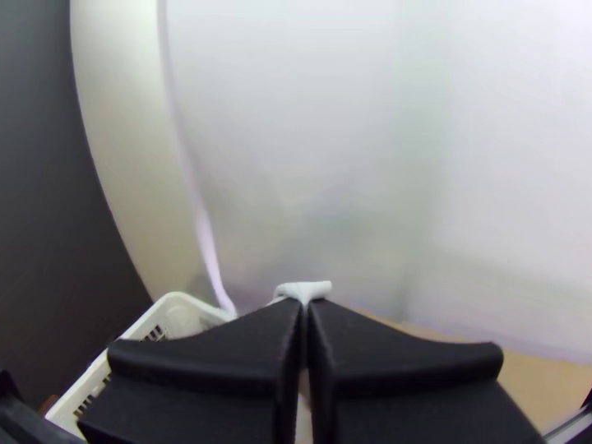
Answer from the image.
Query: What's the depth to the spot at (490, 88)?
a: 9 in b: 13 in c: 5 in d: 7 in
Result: b
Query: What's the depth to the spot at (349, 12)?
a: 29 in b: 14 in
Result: b
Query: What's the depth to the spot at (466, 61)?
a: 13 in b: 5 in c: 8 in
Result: a
